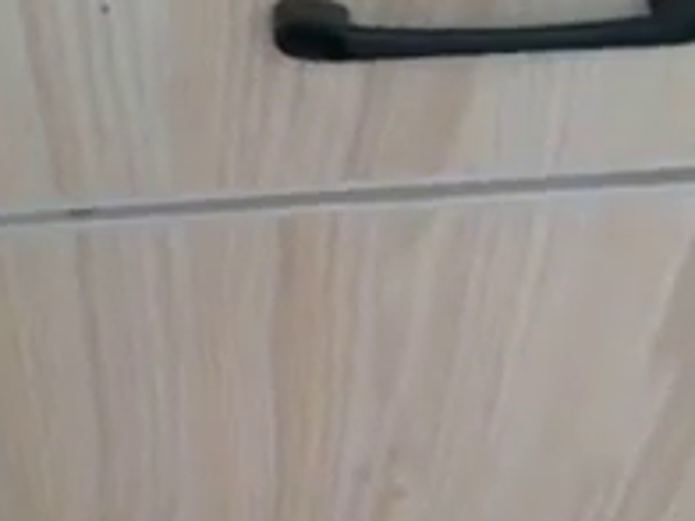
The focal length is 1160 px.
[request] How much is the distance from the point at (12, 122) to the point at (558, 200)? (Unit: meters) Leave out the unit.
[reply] 0.168
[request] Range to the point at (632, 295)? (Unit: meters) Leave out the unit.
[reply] 0.411
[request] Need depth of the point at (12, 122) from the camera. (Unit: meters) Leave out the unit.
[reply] 0.327
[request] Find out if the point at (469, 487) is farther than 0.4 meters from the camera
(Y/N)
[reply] Y
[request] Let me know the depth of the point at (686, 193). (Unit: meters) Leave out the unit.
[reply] 0.383
